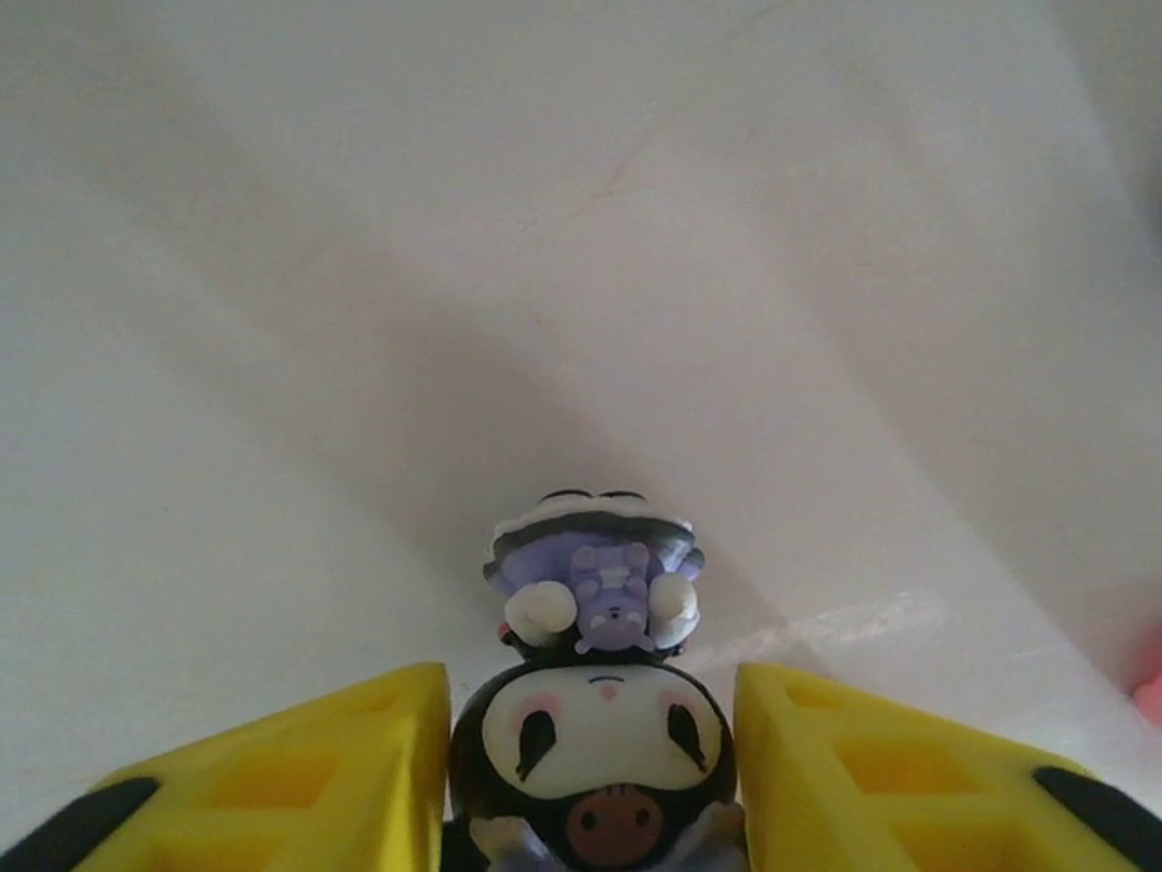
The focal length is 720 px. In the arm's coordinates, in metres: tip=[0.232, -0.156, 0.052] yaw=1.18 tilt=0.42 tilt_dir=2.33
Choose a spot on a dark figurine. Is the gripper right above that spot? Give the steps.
Dark figurine: pixel (590, 745)
Spot straight below the gripper: (593, 700)
Gap right in the image ≈ -0.003 m
Gap up in the image ≈ 0.001 m
Image right, in the arm's axes = (cos(yaw), sin(yaw)) = (cos(1.18), sin(1.18)) = (0.381, 0.925)
Image up, in the arm's axes = (-sin(yaw), cos(yaw)) = (-0.925, 0.381)
Move = gap right × image right + gap up × image up = -0.003 × (0.381, 0.925) + 0.001 × (-0.925, 0.381) = (-0.002, -0.002) m
New position = tip + move = (0.232, -0.156) + (-0.002, -0.002) = (0.230, -0.158) m
Distance to move = √((-0.002)² + (-0.002)²) = 0.003 m
Lined up (within 0.02 m)? 0.003 < 0.02, so yes
